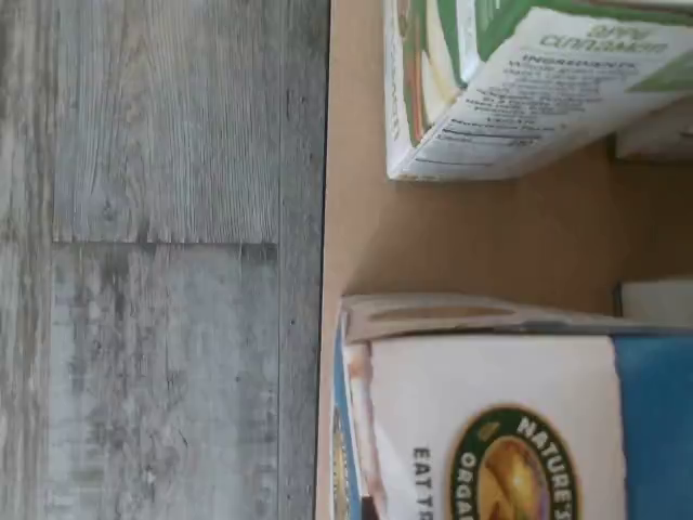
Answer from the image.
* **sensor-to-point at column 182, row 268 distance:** 39.1 cm.
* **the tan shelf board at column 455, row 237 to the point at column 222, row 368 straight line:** 16.5 cm.
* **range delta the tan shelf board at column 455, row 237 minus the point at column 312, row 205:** -7.9 cm.
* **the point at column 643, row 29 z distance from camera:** 12.5 cm.
